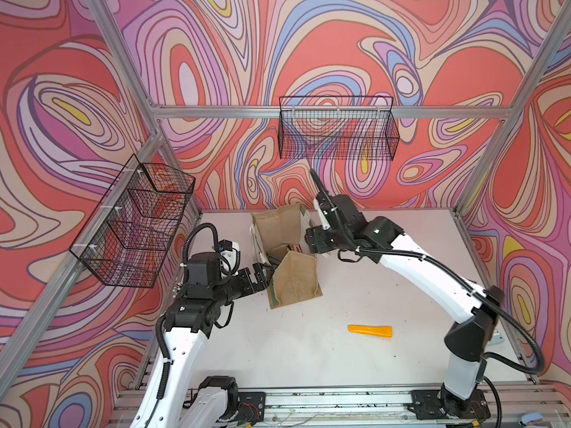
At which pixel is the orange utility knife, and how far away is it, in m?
(375, 331), 0.881 m
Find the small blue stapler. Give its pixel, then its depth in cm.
(535, 419), 72.0 cm
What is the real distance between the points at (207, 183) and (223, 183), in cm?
6.6
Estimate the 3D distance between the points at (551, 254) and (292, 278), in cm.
76.1
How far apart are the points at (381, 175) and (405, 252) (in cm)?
70.0
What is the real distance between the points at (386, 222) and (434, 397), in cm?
55.3
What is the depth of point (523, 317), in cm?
88.9
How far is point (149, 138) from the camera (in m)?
0.922
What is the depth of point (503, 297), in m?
0.470
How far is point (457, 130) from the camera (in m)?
0.985
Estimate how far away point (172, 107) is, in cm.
89.5
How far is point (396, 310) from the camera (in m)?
0.932
